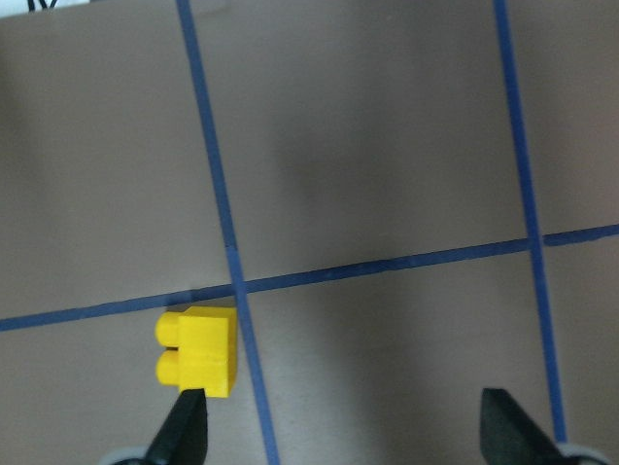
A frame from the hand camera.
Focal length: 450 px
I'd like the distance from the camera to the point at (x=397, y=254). Judging by eye, the point at (x=397, y=254) is 0.365 metres from the camera.
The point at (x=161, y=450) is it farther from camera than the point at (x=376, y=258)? no
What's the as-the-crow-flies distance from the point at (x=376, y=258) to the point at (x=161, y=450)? Taking depth into account, the point at (x=376, y=258) and the point at (x=161, y=450) are 0.273 metres apart.
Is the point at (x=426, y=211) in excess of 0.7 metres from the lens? no
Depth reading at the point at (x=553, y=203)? The camera depth at the point at (x=553, y=203) is 0.360 metres.
